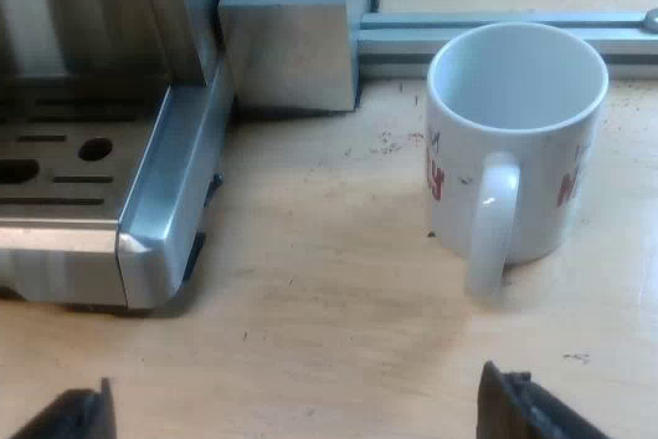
<question>If this picture were projected onto a translucent screen, which side would the white mug be on for someone watching from behind it: right or left?</question>
<answer>left</answer>
<question>A pointer held at the metal block seen at (288, 37) should indicate the white mug. Which way in the image does it aim horizontally, right or left?</question>
<answer>right</answer>
<question>Reading the picture downward from its upper edge, which comes last, the white mug or the metal block seen at (288, 37)?</question>
<answer>the white mug</answer>
